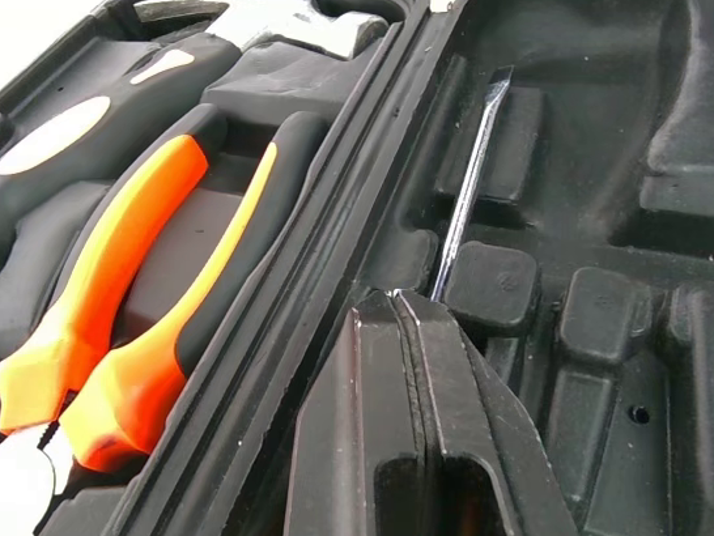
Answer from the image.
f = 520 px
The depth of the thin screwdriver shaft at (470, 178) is 0.132 metres.
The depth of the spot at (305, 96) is 0.153 metres.
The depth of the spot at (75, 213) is 0.140 metres.
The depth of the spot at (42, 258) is 0.132 metres.
